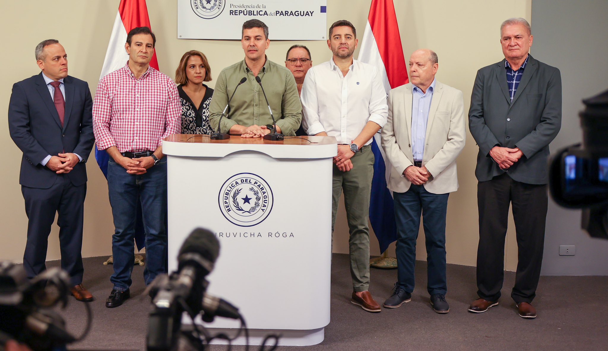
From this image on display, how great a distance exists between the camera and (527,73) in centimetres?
298

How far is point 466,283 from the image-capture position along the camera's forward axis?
363 centimetres

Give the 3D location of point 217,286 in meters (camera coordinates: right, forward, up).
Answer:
(-0.41, 2.36, -0.53)

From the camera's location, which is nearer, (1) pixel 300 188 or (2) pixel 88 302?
(1) pixel 300 188

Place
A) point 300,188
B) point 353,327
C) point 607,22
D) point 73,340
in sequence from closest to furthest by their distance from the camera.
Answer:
point 73,340, point 300,188, point 353,327, point 607,22

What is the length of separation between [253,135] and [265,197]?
16.8 inches

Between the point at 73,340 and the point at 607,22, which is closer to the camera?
the point at 73,340

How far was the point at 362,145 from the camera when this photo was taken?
116 inches

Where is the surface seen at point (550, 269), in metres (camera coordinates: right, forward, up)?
(1.89, 3.82, -0.72)

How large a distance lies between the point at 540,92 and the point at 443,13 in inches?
56.8

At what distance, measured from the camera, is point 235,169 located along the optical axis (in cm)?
229

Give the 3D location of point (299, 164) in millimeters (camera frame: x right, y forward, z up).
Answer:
(-23, 2324, 50)

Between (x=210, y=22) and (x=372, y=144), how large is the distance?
1745 millimetres

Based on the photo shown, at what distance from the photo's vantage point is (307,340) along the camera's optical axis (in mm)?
2480

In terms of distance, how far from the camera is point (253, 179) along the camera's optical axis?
2301 mm

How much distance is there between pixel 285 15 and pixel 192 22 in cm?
80

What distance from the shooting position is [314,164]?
2.34 metres

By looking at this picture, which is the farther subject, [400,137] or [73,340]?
[400,137]

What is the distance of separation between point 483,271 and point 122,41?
3196mm

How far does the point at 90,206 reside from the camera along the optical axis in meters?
4.30

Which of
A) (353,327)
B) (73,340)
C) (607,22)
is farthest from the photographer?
(607,22)

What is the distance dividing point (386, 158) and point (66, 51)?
9.03 ft

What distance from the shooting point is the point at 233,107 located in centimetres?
283
